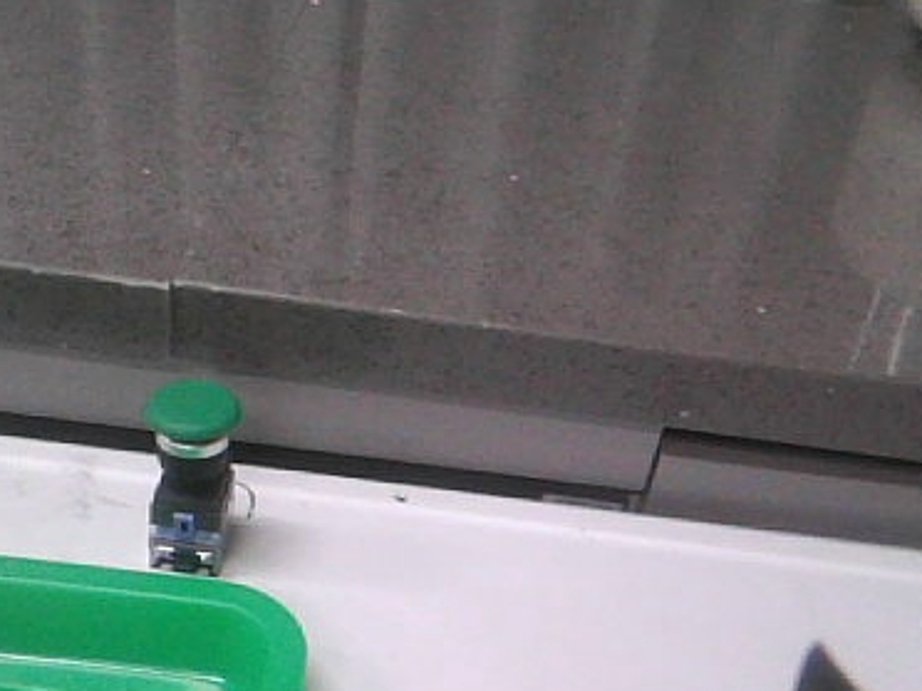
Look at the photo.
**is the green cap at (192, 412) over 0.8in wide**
yes

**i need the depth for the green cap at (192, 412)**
roughly 19.0in

